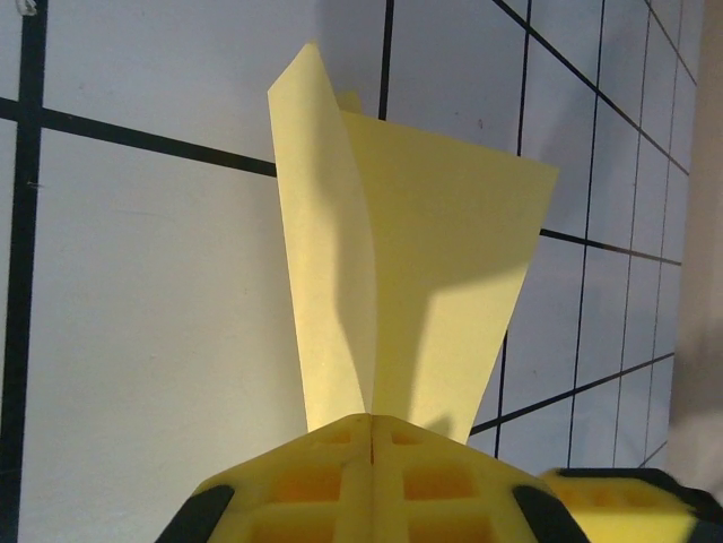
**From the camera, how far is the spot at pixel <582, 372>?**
approximately 306 millimetres

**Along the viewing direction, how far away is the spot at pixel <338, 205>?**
approximately 117 millimetres

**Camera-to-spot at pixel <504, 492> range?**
approximately 62 millimetres

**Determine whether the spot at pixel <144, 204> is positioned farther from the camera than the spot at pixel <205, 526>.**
yes

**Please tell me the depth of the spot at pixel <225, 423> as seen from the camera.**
approximately 122 millimetres

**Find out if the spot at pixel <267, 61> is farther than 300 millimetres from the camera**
no

